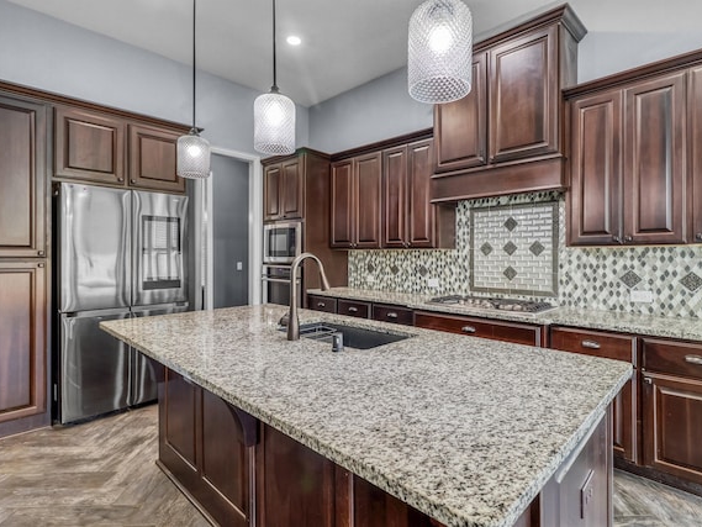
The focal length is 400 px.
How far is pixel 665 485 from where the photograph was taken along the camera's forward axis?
2108 mm

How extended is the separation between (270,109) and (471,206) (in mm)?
2104

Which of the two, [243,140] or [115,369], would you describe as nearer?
[115,369]

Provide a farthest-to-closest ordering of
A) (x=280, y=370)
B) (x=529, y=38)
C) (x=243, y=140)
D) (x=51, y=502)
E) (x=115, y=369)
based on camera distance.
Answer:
(x=243, y=140) → (x=115, y=369) → (x=529, y=38) → (x=51, y=502) → (x=280, y=370)

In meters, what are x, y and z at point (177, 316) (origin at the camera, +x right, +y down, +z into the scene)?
(-1.03, 0.31, 2.37)

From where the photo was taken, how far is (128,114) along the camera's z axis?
3.23m

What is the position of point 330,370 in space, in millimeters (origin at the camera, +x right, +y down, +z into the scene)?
(-67, 346, 1279)

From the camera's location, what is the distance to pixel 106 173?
3.15m

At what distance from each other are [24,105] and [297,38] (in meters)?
2.08

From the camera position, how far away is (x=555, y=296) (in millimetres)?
2958

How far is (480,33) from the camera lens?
3.33 metres

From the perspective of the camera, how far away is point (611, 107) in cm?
242

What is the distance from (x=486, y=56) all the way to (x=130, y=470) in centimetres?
363

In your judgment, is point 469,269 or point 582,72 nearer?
point 582,72

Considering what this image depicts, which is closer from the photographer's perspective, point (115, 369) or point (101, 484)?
point (101, 484)

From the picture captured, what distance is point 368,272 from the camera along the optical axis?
4.34 metres

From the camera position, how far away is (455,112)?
311cm

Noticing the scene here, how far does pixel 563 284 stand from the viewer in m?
2.92

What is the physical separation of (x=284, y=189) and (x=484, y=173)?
2.18m

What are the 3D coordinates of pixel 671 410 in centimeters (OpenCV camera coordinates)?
(167, 77, 202)

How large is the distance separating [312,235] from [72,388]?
2.36m

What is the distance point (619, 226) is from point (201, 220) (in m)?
3.34

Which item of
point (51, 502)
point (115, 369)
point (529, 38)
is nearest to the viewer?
point (51, 502)
